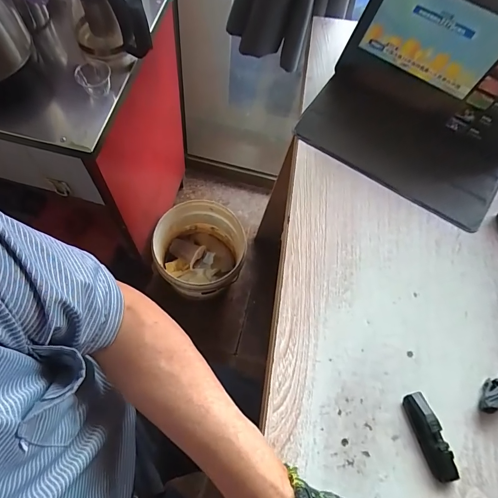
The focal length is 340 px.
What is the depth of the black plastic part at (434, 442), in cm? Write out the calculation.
Opposite edges: (412, 393), (451, 481)
Real span: about 9.0 cm
Span in pixels = sqrt((451 - 412)^2 + (481 - 393)^2) = 96 px
Distance = focal length * real span / span in pixels = 340 * 9.0 / 96 = 31.9 cm
